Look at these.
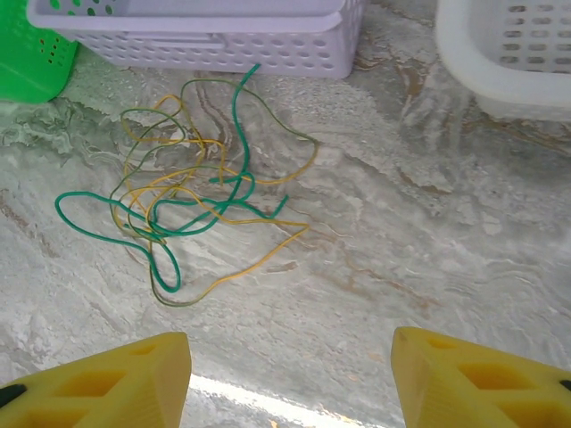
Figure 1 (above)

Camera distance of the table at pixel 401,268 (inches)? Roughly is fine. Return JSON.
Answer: {"answer_in": 10}
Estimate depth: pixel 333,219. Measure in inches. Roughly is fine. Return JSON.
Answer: {"answer_in": 10}
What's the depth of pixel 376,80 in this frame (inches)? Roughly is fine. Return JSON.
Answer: {"answer_in": 11}
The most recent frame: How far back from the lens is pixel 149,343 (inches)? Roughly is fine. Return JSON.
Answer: {"answer_in": 3}
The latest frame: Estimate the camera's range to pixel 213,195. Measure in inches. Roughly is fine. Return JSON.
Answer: {"answer_in": 11}
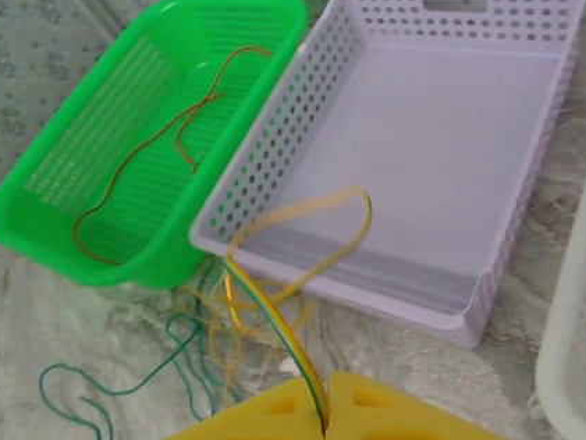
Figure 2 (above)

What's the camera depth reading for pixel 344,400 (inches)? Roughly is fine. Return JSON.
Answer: {"answer_in": 3}
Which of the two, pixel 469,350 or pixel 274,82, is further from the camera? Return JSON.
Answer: {"answer": "pixel 274,82"}
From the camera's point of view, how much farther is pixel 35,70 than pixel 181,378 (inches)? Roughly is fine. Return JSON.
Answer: {"answer_in": 13}
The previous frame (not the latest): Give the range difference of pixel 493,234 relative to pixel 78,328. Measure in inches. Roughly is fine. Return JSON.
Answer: {"answer_in": -3}
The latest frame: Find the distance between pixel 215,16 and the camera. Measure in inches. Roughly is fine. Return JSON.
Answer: {"answer_in": 26}
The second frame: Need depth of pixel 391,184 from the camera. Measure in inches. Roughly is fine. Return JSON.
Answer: {"answer_in": 20}
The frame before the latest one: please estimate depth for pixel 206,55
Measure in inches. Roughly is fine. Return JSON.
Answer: {"answer_in": 11}
